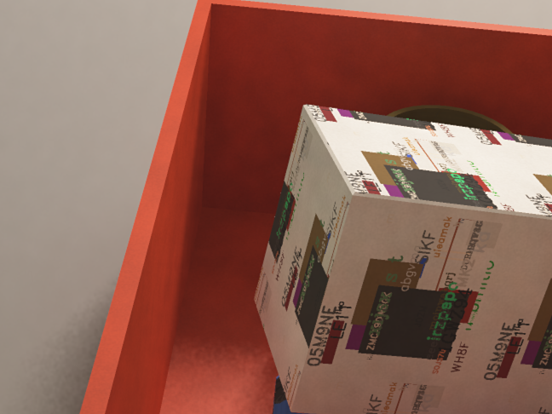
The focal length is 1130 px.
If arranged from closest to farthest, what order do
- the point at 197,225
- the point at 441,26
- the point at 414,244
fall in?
the point at 414,244 → the point at 441,26 → the point at 197,225

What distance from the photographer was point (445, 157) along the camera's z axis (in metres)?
0.35

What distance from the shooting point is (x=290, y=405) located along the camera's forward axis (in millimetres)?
339

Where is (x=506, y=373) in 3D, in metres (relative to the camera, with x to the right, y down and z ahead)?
(0.071, 0.051, 0.347)

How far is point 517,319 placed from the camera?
338mm

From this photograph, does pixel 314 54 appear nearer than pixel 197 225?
Yes

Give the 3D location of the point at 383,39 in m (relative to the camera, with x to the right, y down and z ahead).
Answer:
(0.051, -0.079, 0.536)

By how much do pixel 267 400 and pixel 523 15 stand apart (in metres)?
0.46

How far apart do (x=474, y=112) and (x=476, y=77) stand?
19mm

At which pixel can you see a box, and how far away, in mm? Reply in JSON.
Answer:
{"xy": [454, 273], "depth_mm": 326}

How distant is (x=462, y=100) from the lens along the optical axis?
1.809 ft

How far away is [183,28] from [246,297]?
0.29 m

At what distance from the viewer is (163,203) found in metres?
0.41

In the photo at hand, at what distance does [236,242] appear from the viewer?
57.4 centimetres

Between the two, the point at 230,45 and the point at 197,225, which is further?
the point at 197,225

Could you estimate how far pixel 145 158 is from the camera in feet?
2.09

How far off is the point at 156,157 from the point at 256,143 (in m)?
0.16

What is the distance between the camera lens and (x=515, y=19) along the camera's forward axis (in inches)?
32.66
